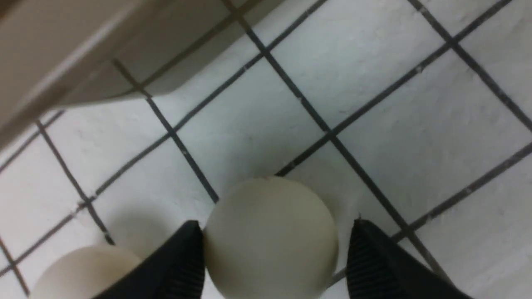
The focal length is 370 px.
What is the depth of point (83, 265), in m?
0.115
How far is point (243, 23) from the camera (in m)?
0.126
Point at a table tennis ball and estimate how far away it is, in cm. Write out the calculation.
Pixel: (270, 231)
Opposite edges: (205, 237), (337, 237)
Size in the image = 337 − 205 = 132 px
Real size ≈ 4.0 cm
Depth = focal length × real size ÷ size in the image = 370 × 4.0 ÷ 132 = 11.2 cm
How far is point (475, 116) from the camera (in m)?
0.115
